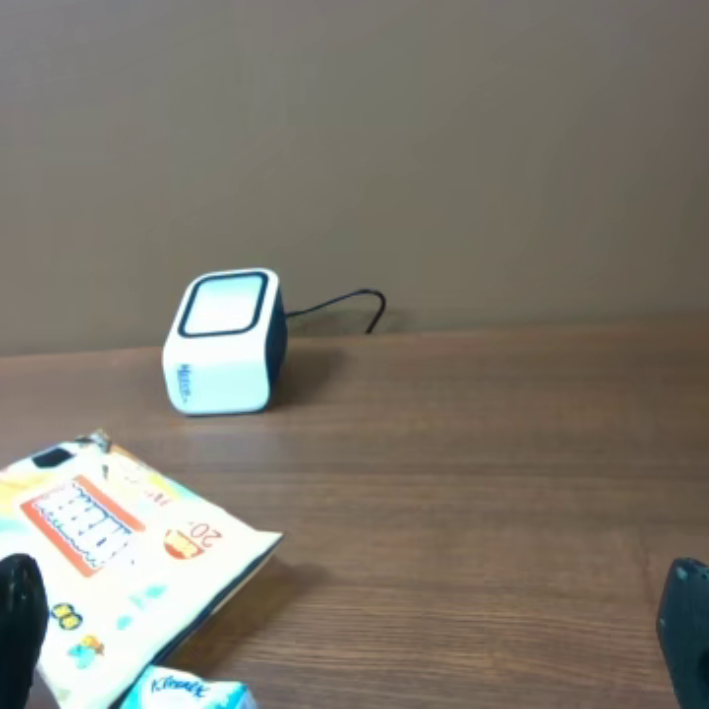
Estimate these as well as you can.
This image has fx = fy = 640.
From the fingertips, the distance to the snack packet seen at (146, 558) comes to two hundred seventy-eight millimetres.
